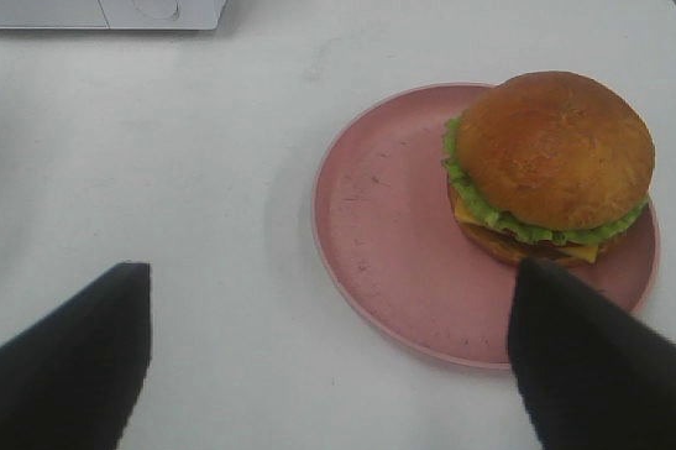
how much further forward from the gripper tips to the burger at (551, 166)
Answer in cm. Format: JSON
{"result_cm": 19.4}

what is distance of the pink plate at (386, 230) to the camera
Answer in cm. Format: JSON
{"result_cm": 40.1}

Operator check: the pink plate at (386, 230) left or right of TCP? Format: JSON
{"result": "right"}

